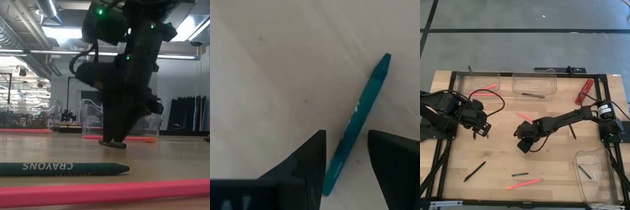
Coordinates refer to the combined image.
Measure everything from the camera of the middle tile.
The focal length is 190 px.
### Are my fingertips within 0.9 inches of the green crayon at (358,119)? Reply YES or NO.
YES

